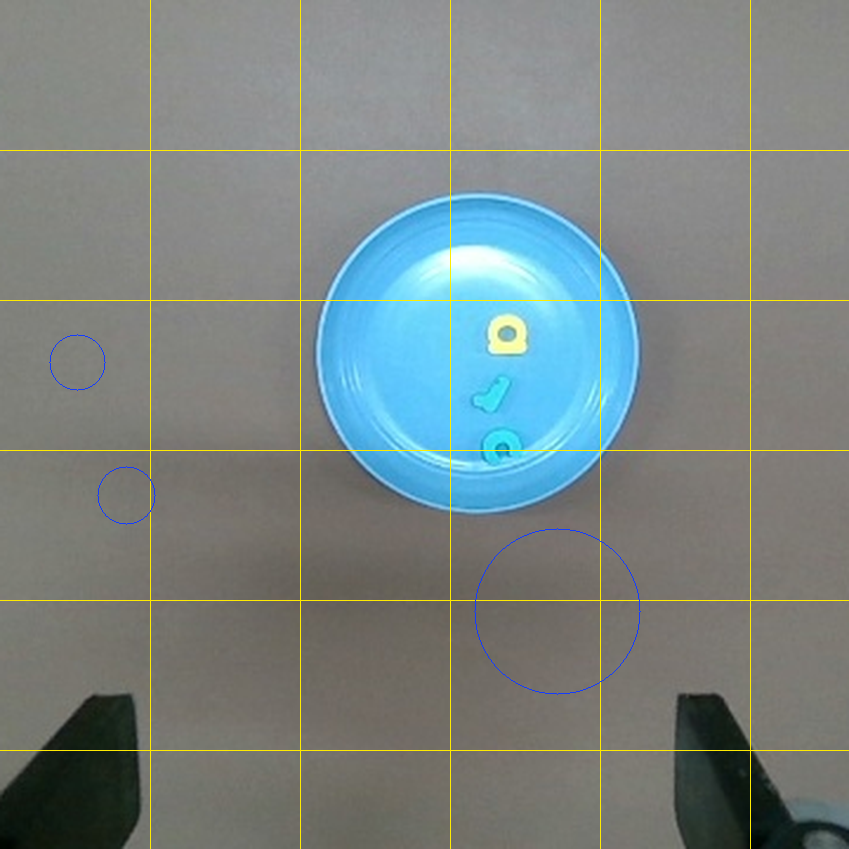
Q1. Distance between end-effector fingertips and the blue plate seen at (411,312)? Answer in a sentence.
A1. The straight-line distance between the gripper tips and the blue plate seen at (411,312) is 42 centimetres.

